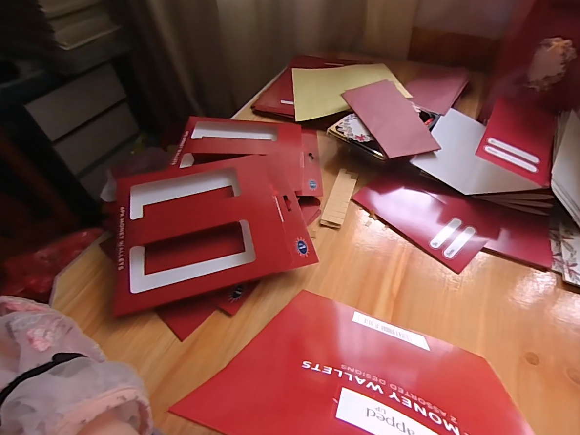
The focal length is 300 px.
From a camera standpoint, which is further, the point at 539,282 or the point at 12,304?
the point at 539,282

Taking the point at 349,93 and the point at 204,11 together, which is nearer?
the point at 349,93

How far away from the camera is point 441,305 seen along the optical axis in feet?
1.113

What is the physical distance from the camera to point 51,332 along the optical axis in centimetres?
18.4

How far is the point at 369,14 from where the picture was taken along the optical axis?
26.16 inches

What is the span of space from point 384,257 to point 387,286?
4.0 cm

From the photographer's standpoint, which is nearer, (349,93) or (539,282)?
(539,282)

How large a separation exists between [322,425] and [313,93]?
0.588 metres

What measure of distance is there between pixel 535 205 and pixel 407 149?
0.180 m

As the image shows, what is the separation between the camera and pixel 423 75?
653 mm

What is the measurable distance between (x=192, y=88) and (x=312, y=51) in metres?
0.449

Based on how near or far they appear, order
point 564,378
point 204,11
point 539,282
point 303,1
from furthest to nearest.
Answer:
point 204,11 > point 303,1 > point 539,282 > point 564,378

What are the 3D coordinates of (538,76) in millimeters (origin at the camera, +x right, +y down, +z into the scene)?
(377, -214, 455)

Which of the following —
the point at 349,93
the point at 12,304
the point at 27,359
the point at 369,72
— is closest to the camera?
the point at 27,359

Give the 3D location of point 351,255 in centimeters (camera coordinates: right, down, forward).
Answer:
(7.9, 4.9, 38.1)

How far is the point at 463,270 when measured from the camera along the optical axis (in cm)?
36.5

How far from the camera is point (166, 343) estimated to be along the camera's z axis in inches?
12.71

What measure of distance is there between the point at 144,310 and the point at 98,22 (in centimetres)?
100.1

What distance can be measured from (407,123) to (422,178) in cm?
9.8

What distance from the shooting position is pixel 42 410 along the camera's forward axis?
4.88 inches

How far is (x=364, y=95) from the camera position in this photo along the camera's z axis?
1.709 feet

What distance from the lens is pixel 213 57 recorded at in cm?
100.0

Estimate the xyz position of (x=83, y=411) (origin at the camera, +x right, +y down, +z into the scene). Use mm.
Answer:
(-88, 83, 128)
